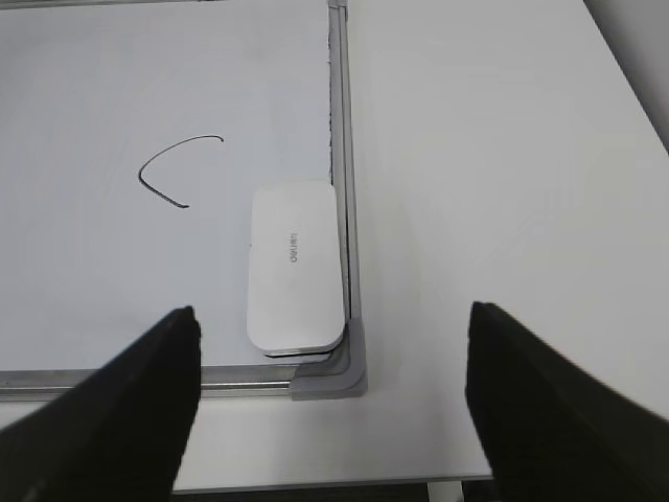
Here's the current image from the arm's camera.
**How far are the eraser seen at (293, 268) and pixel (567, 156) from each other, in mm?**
252 millimeters.

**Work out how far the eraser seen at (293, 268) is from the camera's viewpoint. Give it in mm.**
342 millimeters.

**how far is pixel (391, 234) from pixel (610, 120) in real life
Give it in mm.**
228 millimeters.

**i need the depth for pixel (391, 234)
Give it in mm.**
390 millimeters.

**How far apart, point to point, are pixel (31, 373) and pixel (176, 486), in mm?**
121 millimeters.

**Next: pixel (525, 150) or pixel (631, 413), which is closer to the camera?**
Pixel (631, 413).

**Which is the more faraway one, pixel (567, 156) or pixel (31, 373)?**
Pixel (567, 156).

